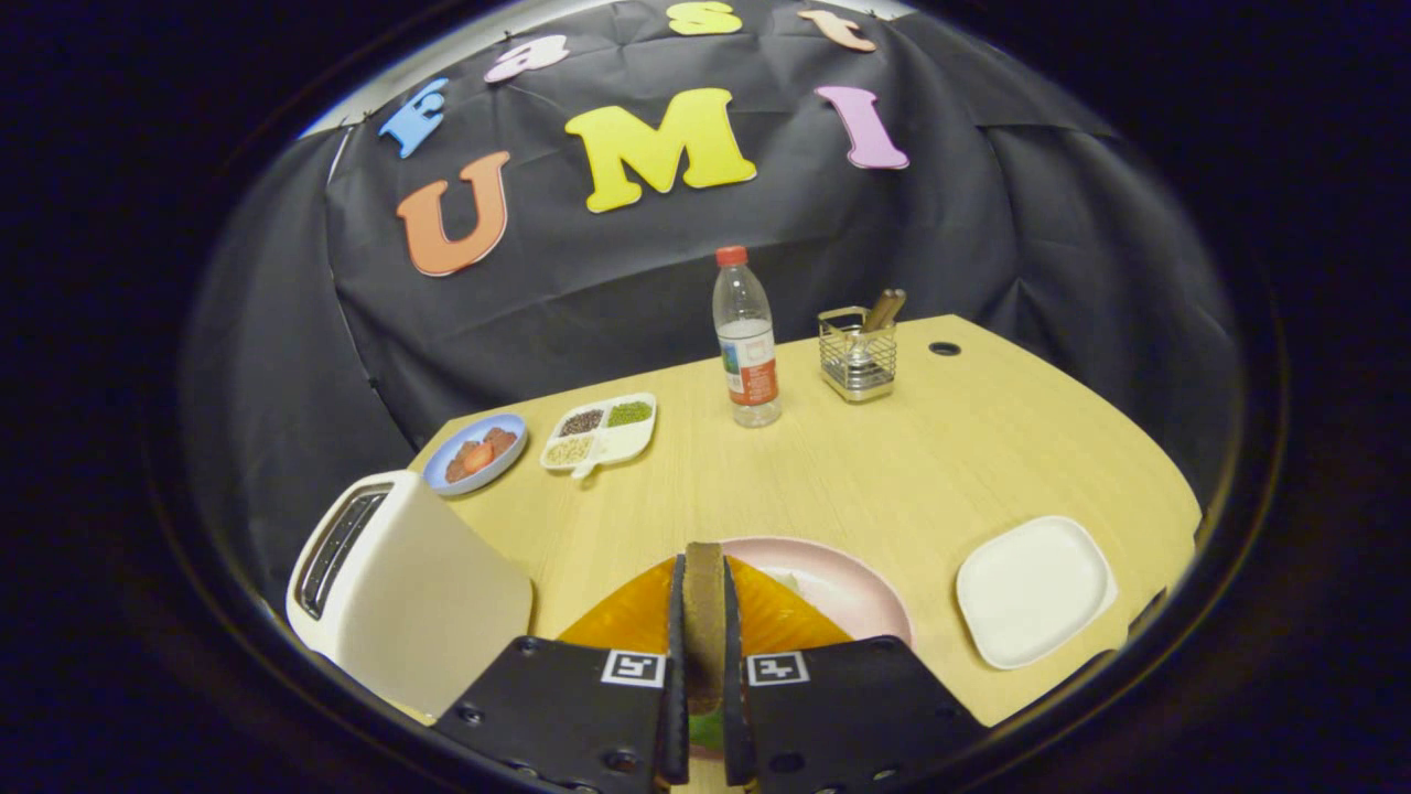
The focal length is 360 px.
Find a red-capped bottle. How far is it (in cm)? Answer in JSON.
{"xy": [742, 304], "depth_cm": 35.9}
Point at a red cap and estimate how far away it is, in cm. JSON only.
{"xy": [732, 255], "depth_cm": 33.7}
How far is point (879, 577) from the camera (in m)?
0.192
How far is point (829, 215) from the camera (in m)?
0.632
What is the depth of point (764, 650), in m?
0.072
